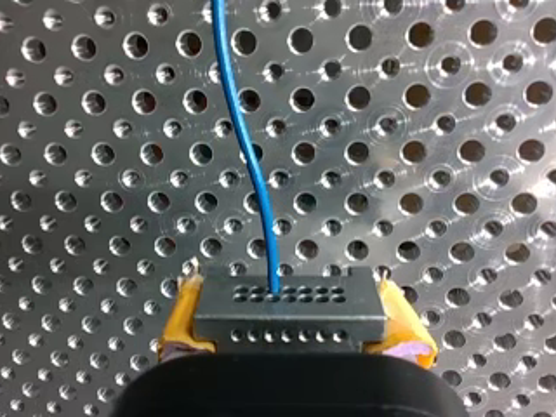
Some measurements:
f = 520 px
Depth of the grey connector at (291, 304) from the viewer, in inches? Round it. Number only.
5
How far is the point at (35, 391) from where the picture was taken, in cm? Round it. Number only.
26
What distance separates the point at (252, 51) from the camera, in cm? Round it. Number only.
19
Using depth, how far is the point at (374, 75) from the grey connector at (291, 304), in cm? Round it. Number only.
10
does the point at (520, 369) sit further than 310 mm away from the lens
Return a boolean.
false
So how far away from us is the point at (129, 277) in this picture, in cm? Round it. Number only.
23
